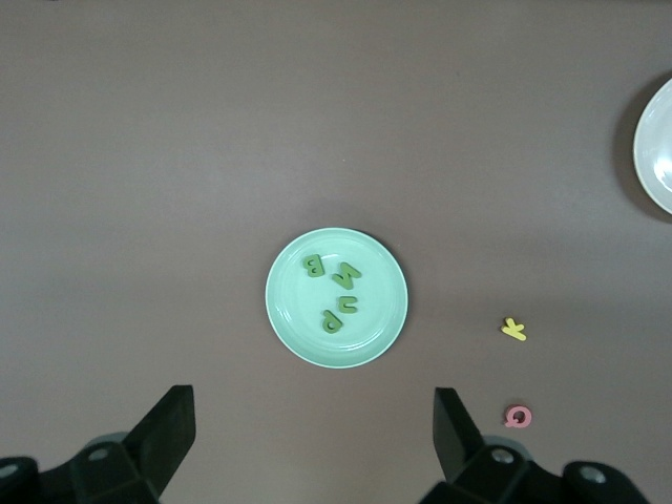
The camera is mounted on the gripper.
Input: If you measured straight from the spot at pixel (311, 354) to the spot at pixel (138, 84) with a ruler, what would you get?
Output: Roughly 469 millimetres
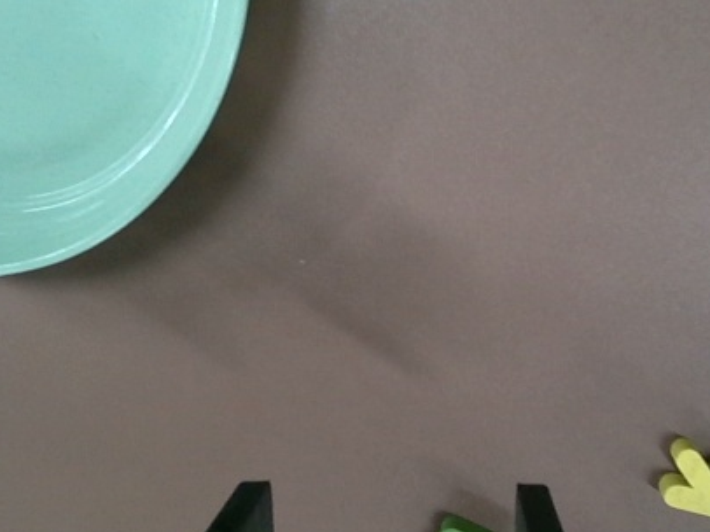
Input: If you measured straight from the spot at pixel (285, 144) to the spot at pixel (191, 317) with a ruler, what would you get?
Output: Roughly 70 millimetres
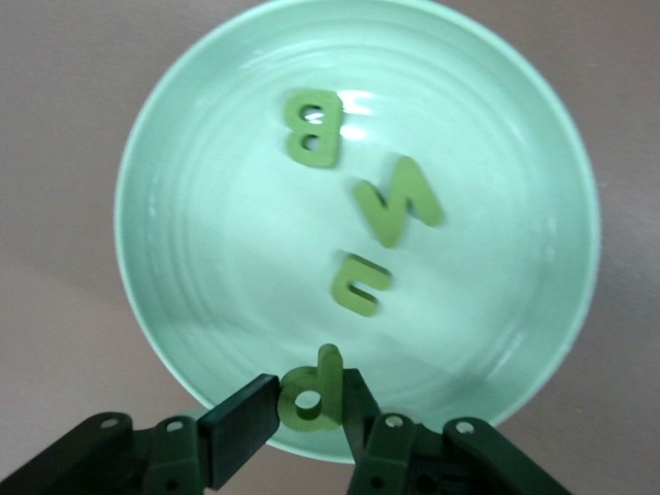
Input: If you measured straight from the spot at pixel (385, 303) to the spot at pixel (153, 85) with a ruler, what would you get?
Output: Roughly 150 millimetres
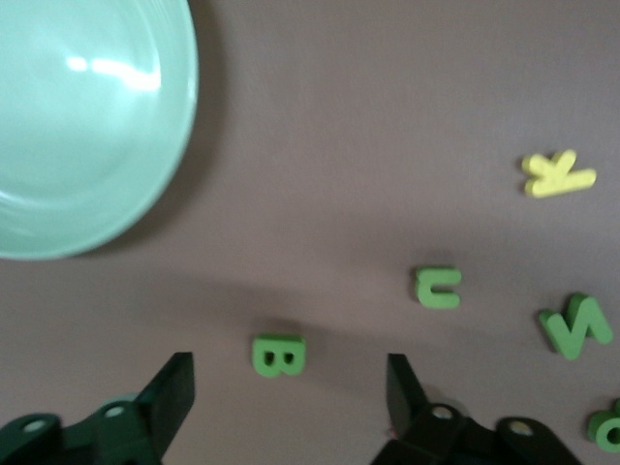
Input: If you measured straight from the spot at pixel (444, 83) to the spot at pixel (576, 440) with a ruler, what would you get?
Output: Roughly 239 millimetres
